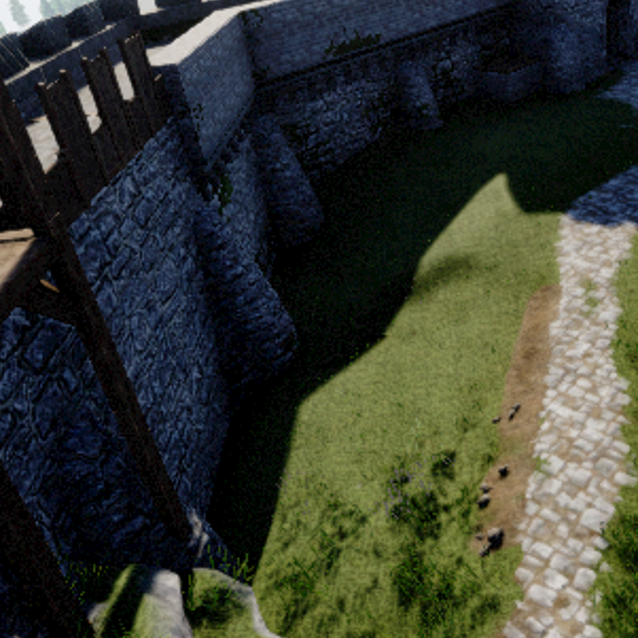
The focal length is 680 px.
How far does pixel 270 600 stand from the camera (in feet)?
44.3

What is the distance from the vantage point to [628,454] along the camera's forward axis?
1222cm

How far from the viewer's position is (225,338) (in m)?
19.7

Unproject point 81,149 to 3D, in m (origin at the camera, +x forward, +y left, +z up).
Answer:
(13.22, 4.17, 3.15)

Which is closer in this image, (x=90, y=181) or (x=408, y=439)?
(x=90, y=181)

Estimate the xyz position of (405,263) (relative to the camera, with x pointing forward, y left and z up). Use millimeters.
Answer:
(22693, -3005, 1897)

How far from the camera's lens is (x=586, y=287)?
17.1 m

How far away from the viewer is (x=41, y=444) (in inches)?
447

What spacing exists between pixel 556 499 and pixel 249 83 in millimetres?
17940

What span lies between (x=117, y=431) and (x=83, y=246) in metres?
3.42

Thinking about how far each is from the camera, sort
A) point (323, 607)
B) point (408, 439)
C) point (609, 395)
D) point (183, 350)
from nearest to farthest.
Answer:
point (323, 607) → point (609, 395) → point (408, 439) → point (183, 350)

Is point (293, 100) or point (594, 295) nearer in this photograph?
point (594, 295)

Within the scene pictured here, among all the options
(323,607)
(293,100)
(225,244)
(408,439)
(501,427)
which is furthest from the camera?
(293,100)

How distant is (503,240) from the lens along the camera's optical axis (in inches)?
827

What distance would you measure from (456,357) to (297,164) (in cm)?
1214

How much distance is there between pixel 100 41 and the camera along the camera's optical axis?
23084mm

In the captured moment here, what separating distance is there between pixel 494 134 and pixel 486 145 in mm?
1300

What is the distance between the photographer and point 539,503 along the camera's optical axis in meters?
12.0

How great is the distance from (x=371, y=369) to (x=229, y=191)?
24.6 feet

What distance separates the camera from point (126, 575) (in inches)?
431

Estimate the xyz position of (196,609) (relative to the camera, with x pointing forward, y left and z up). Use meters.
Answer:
(12.12, 1.84, -4.64)

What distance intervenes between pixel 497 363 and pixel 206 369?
24.4 ft
